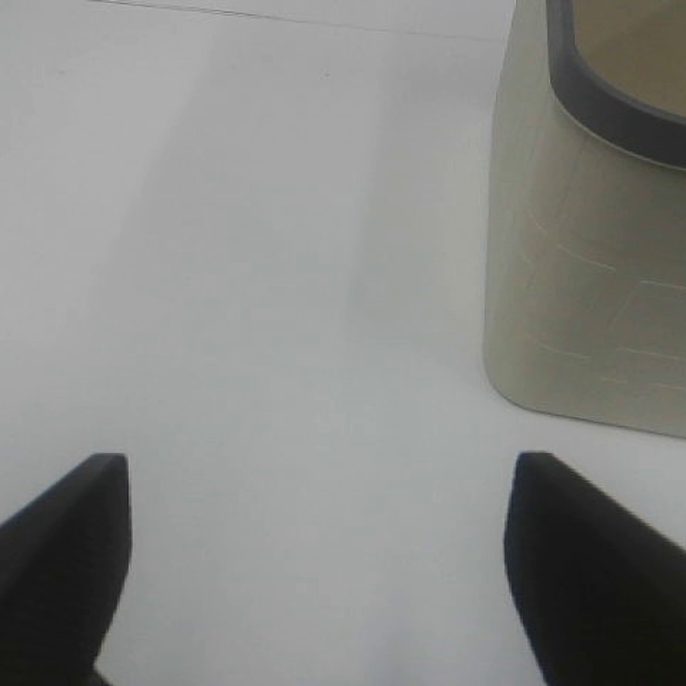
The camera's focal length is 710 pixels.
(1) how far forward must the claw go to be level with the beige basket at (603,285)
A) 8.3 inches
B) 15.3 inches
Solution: A) 8.3 inches
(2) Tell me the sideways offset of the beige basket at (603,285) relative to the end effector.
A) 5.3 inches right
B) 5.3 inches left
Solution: A) 5.3 inches right
